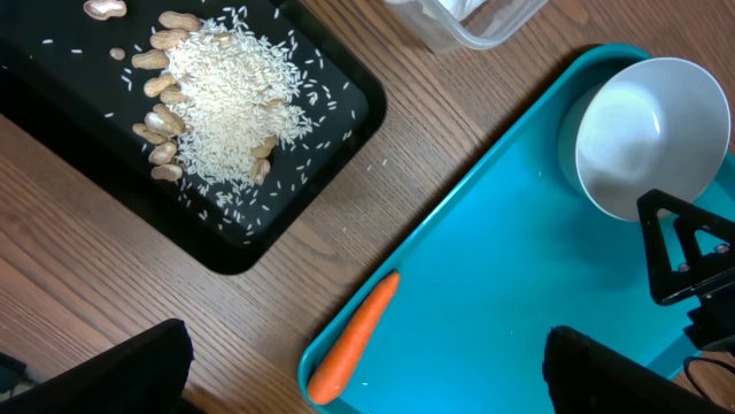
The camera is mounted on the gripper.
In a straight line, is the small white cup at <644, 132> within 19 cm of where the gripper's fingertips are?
No
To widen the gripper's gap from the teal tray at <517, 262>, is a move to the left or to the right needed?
Left
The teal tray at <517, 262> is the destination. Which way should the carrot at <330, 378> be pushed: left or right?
Right
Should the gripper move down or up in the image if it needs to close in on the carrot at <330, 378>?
Down
